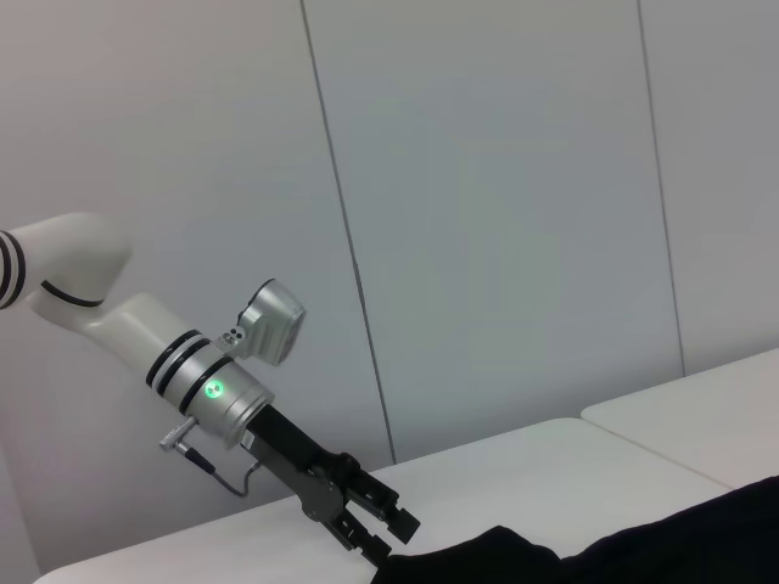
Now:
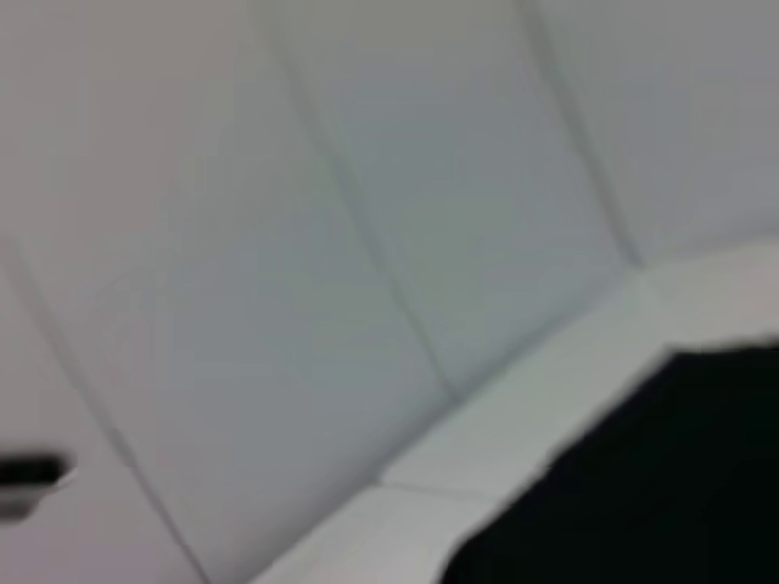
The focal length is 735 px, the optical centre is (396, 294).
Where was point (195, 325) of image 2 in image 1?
[445, 195]
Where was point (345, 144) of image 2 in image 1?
[656, 53]
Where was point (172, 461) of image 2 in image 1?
[385, 316]
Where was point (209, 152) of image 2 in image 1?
[516, 24]
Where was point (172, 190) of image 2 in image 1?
[468, 53]
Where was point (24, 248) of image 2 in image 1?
[321, 72]
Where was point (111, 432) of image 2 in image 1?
[342, 269]
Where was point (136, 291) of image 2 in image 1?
[404, 145]
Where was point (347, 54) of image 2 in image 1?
out of view
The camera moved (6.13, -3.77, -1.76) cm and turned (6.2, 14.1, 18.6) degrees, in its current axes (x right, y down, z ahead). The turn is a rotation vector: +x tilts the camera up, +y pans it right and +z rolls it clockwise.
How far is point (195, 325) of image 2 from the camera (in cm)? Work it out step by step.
Match in image 1: (445, 195)
Lens distortion: small
With the camera's turn undone = (445, 195) rotated by (-6.2, -14.1, -18.6) degrees = (244, 292)
Shift in x = 244 - 195 = 49 px
Pixels from centre = 244 - 396 = -152 px
Depth = (focal length · move right - pixels from centre · move ahead) / shift = (735 · 6.13 - (-152) · (-1.76)) / 49 = (4505.55 - 267.52) / 49 = 4238.03 / 49 = 86.5 cm
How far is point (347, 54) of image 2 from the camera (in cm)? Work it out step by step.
Match in image 1: out of view, so can't triangulate
Depth by eye ≈ 97.0 cm
